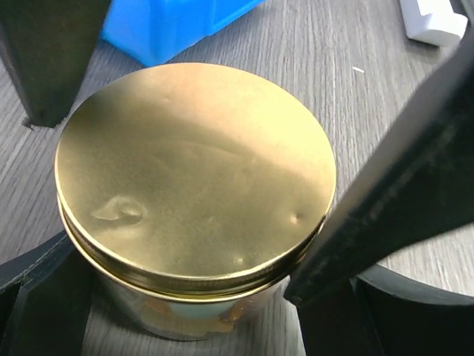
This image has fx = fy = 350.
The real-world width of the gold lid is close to 3.0 inches.
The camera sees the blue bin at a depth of 6.4 inches.
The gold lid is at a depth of 3.8 inches.
